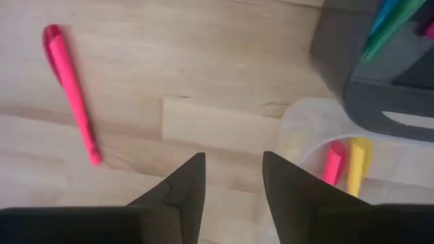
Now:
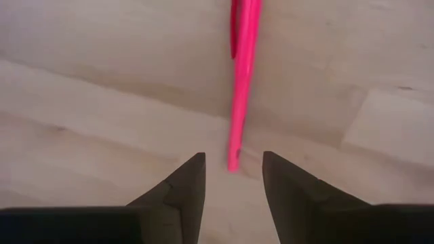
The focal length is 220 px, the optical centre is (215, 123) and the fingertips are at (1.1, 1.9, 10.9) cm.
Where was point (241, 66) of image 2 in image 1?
[69, 93]
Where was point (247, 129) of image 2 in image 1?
[98, 134]
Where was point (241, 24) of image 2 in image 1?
[58, 67]
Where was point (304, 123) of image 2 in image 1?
[132, 126]
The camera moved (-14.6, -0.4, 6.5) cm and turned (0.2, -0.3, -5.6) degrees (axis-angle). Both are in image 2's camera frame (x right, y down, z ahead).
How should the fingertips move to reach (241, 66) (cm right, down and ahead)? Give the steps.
In image 1: (69, 93)
Lens distortion: small
Corrected for the turn = (69, 93) rotated by (-0.2, 0.3, 5.6) degrees = (74, 80)
Disparity in x = 74 - 241 = -167 px
Pixels from centre = 74 - 215 = -141 px
Depth = (focal length · move right - pixels from centre · move ahead) / disparity = (220 · (-14.6) - (-141) · 6.5) / (-167) = (-3212 - (-916.5)) / (-167) = -2295.5 / (-167) = 13.7 cm
Right of the camera = (x - centre x) · depth / focal length = (241 - 215) · 13.7 / 220 = 1.6 cm
Down from the camera = (y - centre y) · depth / focal length = (66 - 123) · 13.7 / 220 = -3.5 cm
From the fingertips = (right, down, depth) - fingertips = (1.6, -3.5, 13.7) - (1.1, 1.9, 10.9) = (0.5, -5.4, 2.8) cm
Is that point where the fingertips would close? no
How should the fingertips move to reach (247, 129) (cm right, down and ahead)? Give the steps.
In image 1: (98, 134)
Lens distortion: small
Corrected for the turn = (98, 134) rotated by (-0.2, 0.3, 5.6) degrees = (99, 123)
Disparity in x = 99 - 247 = -148 px
Pixels from centre = 99 - 215 = -116 px
Depth = (focal length · move right - pixels from centre · move ahead) / disparity = (220 · (-14.6) - (-116) · 6.5) / (-148) = (-3212 - (-754)) / (-148) = -2458 / (-148) = 16.6 cm
Right of the camera = (x - centre x) · depth / focal length = (247 - 215) · 16.6 / 220 = 2.4 cm
Down from the camera = (y - centre y) · depth / focal length = (129 - 123) · 16.6 / 220 = 0.5 cm
From the fingertips = (right, down, depth) - fingertips = (2.4, 0.5, 16.6) - (1.1, 1.9, 10.9) = (1.3, -1.4, 5.7) cm
Is that point where the fingertips would close? no
